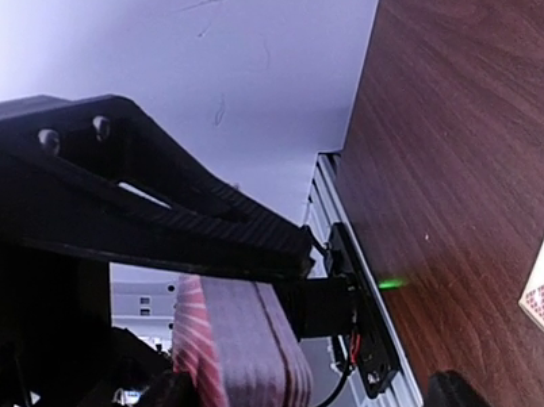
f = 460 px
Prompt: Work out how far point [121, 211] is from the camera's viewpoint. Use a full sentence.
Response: Point [121, 211] is at a depth of 3.4 inches.

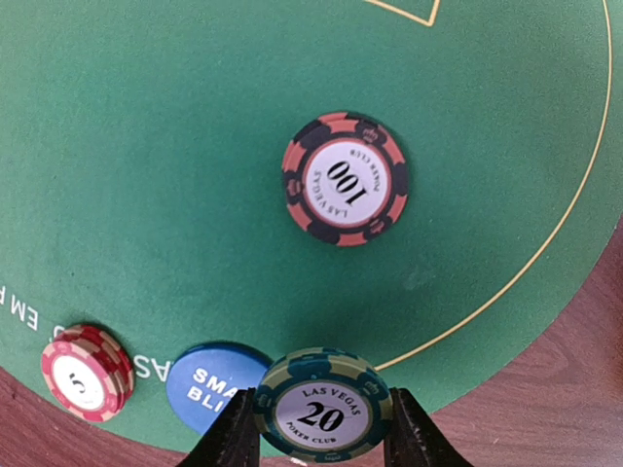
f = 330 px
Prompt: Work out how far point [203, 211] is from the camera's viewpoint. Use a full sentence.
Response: Point [203, 211] is at a depth of 4.2 inches.

